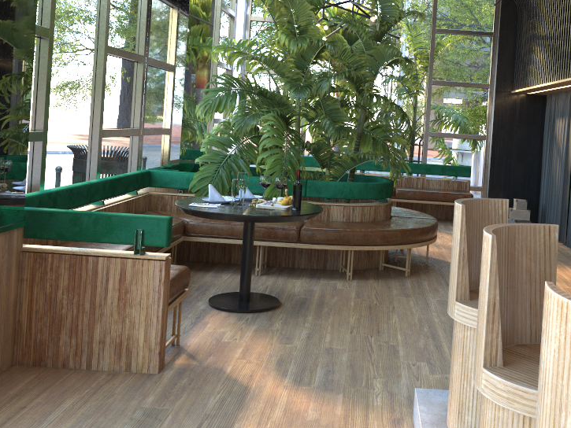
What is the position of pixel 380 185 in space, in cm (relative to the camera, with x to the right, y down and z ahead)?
(92, -28, 682)

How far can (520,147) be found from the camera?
10370 mm

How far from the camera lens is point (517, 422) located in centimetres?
204

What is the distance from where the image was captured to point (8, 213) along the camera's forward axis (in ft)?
12.7

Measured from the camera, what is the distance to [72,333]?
13.3ft

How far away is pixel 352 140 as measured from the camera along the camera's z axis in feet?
25.9

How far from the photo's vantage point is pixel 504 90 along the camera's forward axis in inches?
405

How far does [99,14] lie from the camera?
580 cm

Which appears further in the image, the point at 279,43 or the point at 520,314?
the point at 279,43

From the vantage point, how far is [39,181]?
16.5 feet

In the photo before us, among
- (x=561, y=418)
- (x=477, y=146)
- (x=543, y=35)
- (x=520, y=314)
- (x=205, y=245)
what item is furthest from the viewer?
(x=477, y=146)

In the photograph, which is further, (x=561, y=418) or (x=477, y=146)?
(x=477, y=146)

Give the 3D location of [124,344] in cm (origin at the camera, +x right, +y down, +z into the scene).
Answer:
(-85, 69, 403)

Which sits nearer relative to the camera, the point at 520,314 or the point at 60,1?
the point at 520,314

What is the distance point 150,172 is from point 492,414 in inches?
204

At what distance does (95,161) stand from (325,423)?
3.37 metres

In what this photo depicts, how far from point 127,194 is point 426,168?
5.43m

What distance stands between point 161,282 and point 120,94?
9.84 feet

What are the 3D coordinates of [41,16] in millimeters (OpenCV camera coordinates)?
(-1646, -1346, 4865)

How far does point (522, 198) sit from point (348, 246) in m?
5.22

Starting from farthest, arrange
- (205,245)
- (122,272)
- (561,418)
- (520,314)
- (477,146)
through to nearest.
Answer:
(477,146) → (205,245) → (122,272) → (520,314) → (561,418)

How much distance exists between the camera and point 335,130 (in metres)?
6.61

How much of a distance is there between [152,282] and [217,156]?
2.93 meters
